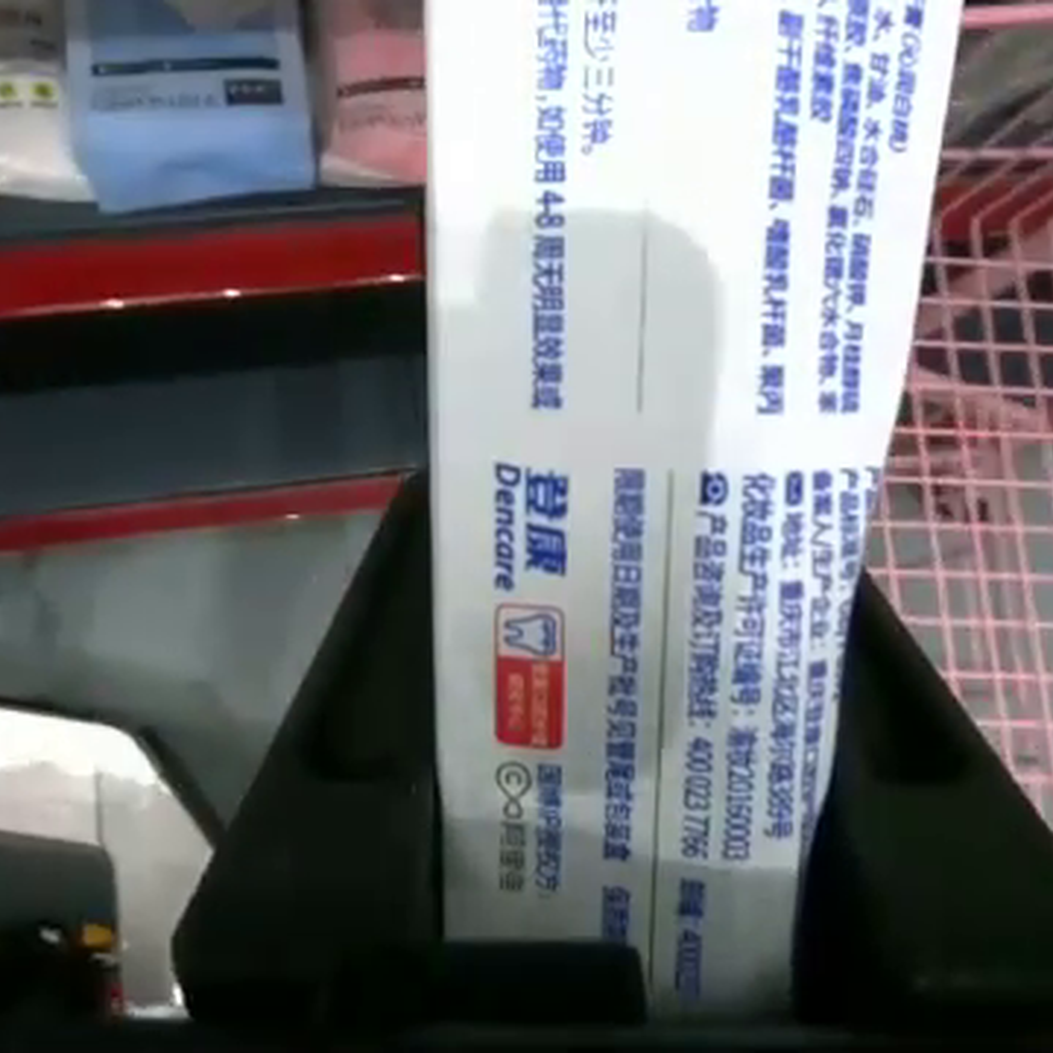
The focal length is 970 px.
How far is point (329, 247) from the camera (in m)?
0.563
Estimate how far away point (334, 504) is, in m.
0.936
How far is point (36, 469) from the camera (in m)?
0.913
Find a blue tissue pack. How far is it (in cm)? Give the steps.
Position in the image: (185, 68)
Endpoints: (70, 109), (305, 83)
Apparent span = sqrt((305 - 70)^2 + (109 - 83)^2) = 236 px
True span ≈ 12.3 cm
Distance = focal length * true span / apparent span = 970 * 12.3 / 236 = 50.6 cm
